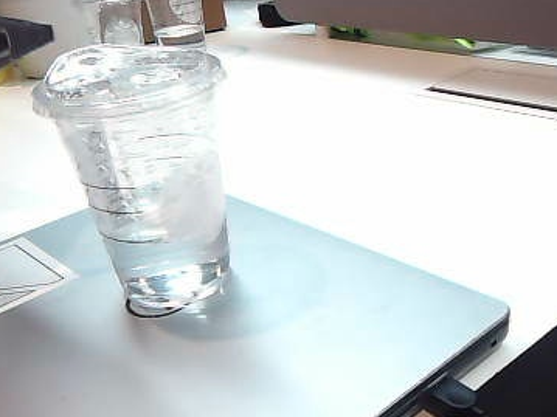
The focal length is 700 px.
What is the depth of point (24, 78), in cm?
101.4
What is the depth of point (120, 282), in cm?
42.7
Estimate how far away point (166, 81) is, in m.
0.332
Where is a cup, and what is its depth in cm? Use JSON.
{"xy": [143, 161], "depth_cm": 33.9}
